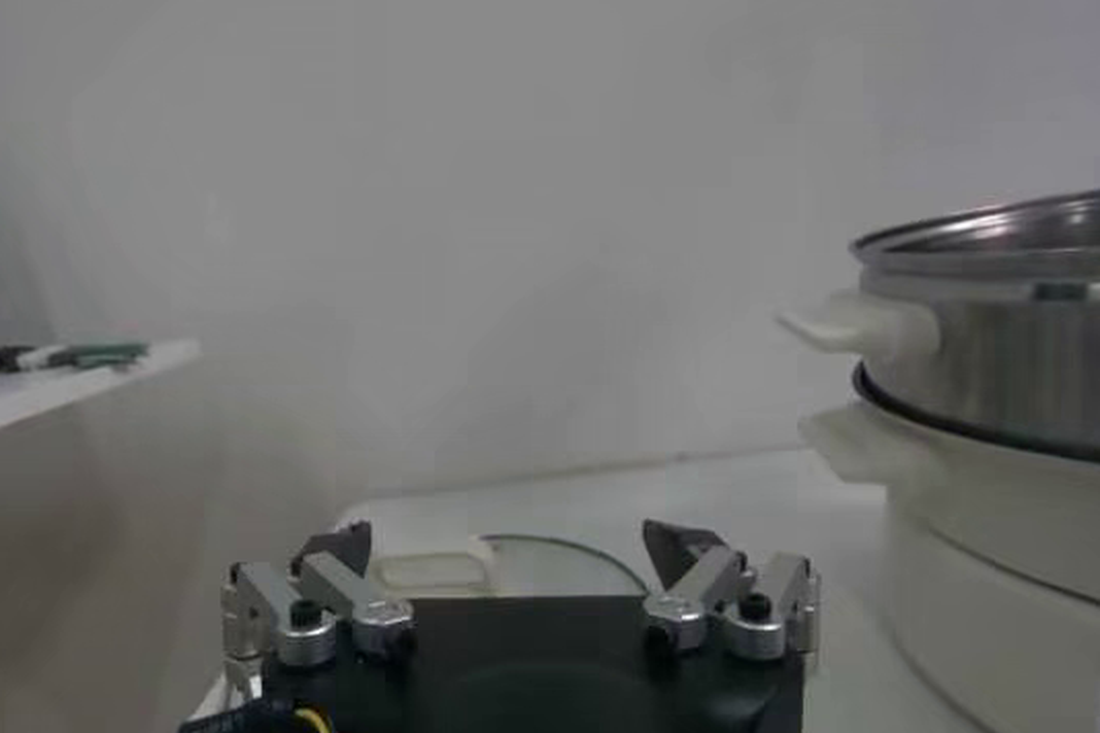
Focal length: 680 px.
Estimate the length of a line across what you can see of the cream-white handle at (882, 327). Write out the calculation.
Physical size ≈ 7.2 cm
Edge pixels: (788, 312), (941, 337)
Size in pixels = √((941 − 788)² + (337 − 312)²) = 155 px
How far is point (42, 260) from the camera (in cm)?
73.6
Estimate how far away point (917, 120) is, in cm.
59.2
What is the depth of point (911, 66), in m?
0.58
